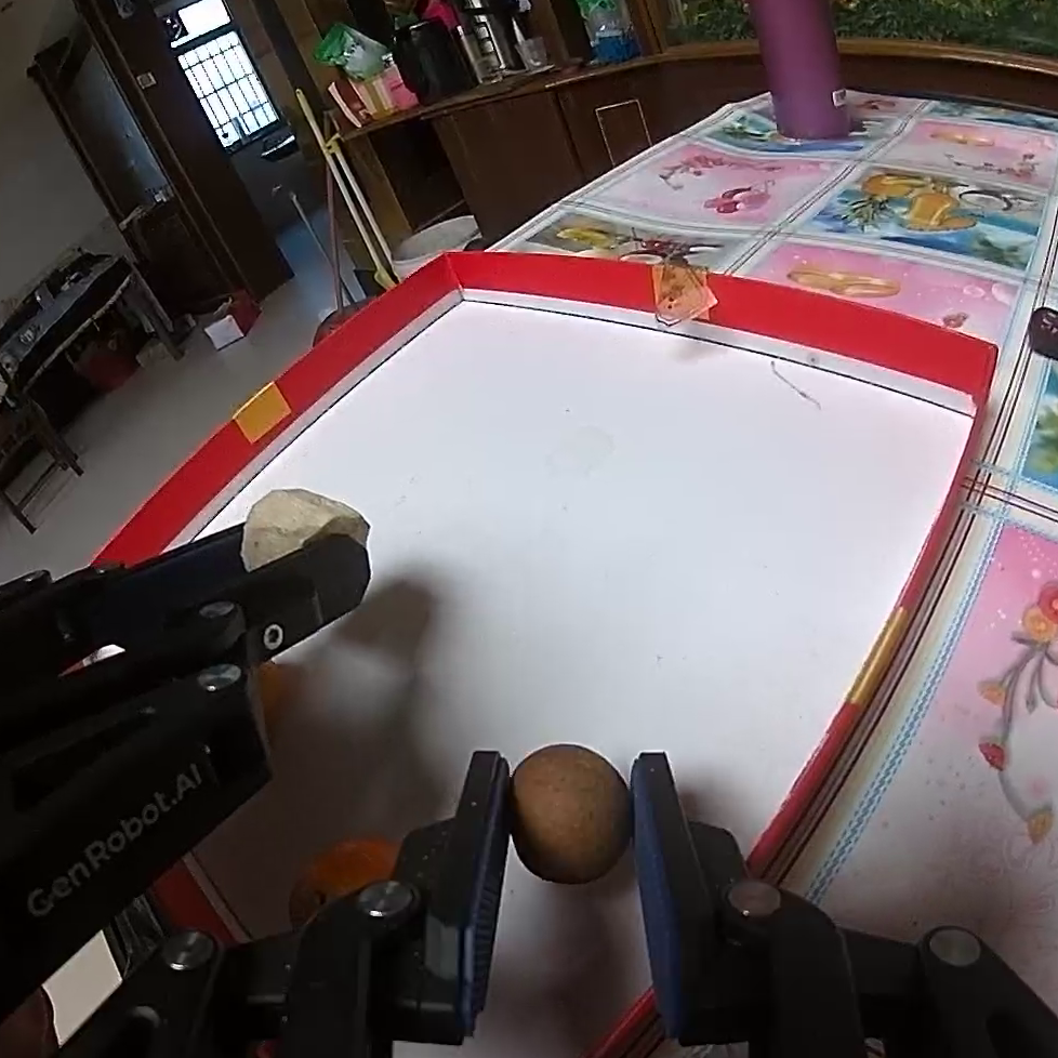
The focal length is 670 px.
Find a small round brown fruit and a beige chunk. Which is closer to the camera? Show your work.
Small round brown fruit: at (567, 793), depth ≈ 11.0 cm
Beige chunk: at (285, 519), depth ≈ 14.9 cm
Depths: 11.0 < 14.9
Answer: small round brown fruit
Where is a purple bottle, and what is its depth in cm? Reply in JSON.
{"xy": [802, 104], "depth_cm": 38.5}
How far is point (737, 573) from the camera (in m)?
0.17
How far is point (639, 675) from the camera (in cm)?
16.1
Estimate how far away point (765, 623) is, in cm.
16.1
